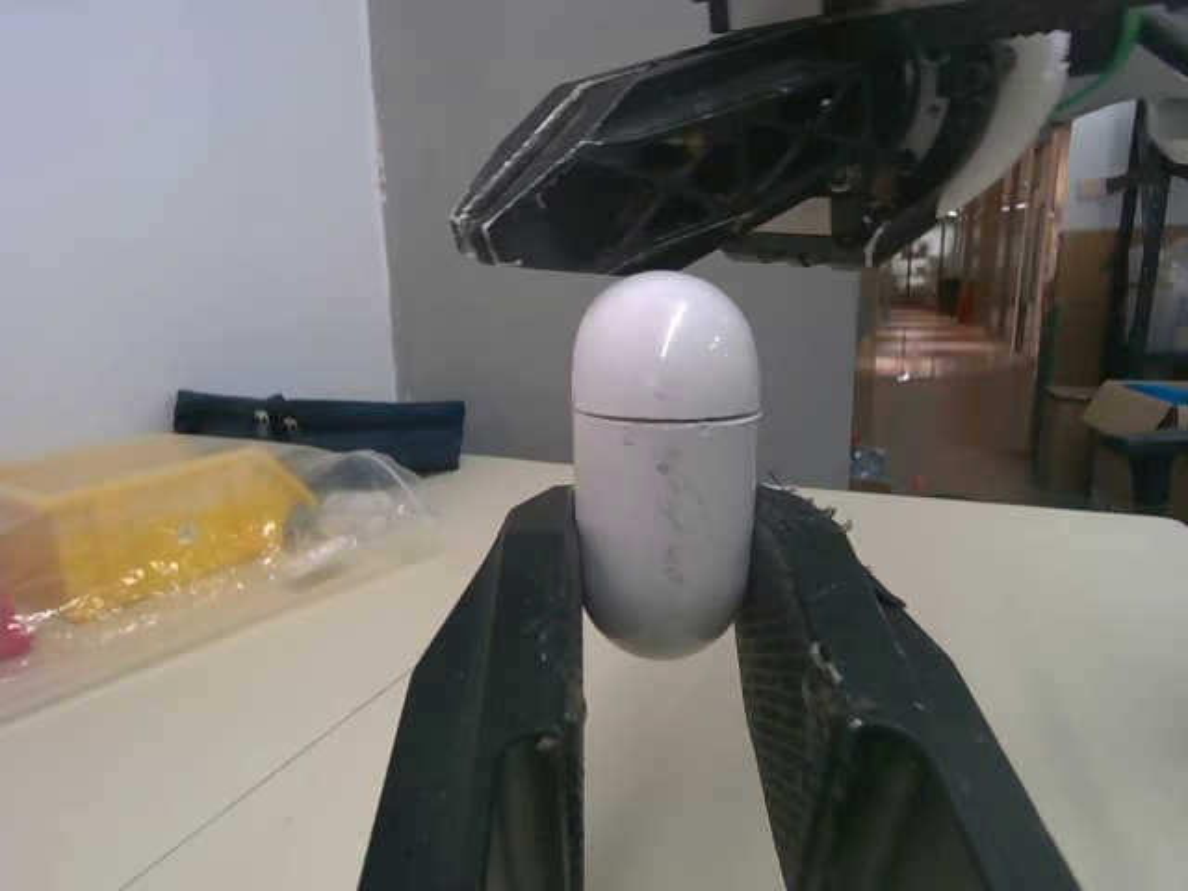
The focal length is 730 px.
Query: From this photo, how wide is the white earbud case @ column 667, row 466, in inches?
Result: It's about 0.8 in across.
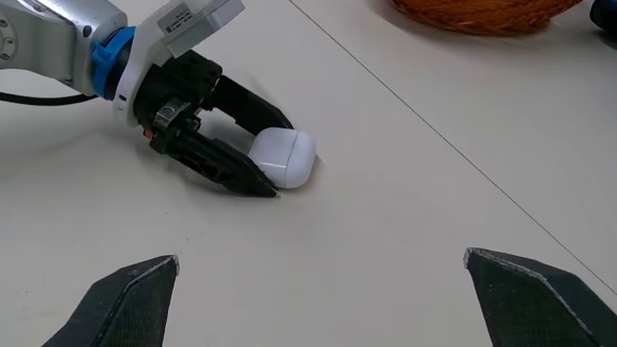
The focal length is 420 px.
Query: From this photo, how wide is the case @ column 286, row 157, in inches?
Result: It's about 1.9 in across.
